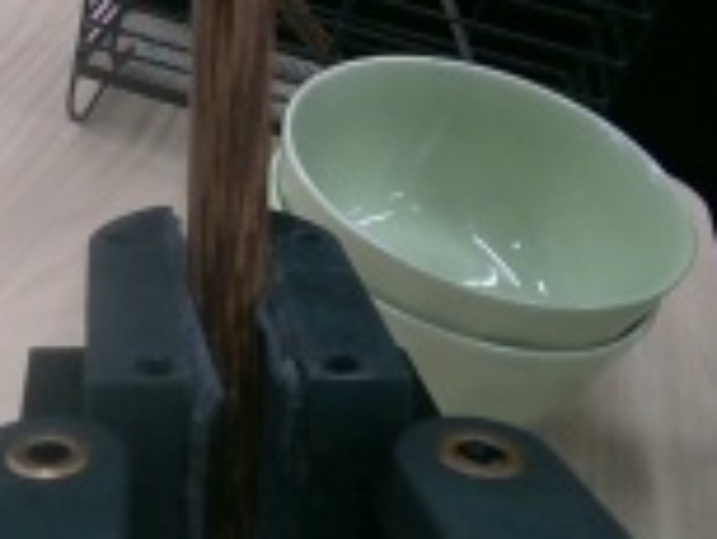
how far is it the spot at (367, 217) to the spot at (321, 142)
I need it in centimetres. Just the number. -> 3.7
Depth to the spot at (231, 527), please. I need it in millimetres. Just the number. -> 89
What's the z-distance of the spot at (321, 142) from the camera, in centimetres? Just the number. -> 33.8
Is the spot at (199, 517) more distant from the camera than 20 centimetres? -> No
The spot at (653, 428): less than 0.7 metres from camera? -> Yes
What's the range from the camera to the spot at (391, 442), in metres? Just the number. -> 0.080
